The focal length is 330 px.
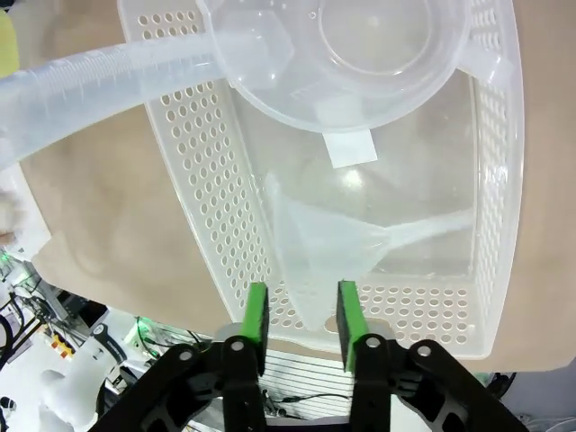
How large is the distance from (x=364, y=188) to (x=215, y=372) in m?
0.19

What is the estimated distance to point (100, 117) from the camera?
0.387ft

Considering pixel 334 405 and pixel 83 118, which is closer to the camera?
pixel 83 118

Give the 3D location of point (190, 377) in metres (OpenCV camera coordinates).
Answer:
(-0.031, 0.049, 0.091)

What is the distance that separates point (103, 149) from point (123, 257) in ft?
0.59

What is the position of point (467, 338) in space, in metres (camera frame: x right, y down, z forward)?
(0.130, 0.087, 0.204)

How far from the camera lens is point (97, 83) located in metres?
0.11

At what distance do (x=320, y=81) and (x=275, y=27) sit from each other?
5.3cm

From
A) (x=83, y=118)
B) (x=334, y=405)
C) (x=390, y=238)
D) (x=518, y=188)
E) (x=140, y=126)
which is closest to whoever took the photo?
(x=83, y=118)

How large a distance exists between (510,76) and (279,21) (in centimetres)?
16.3

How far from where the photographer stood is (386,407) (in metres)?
0.07

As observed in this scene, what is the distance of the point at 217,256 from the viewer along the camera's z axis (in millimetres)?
250

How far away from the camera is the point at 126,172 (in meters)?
0.35

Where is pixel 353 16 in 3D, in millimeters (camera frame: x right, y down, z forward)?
(42, -137, 187)

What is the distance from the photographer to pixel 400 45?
186 mm

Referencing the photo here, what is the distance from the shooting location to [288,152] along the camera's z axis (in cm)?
26.0

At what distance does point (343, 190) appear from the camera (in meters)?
0.26

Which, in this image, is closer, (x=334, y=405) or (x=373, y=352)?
(x=373, y=352)

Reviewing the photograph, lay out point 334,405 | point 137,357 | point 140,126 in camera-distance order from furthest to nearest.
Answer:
point 137,357, point 334,405, point 140,126

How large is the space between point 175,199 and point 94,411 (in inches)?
27.19

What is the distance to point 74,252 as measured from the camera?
1.743 ft

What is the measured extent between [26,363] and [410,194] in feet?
11.97

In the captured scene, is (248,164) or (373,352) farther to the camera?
(248,164)
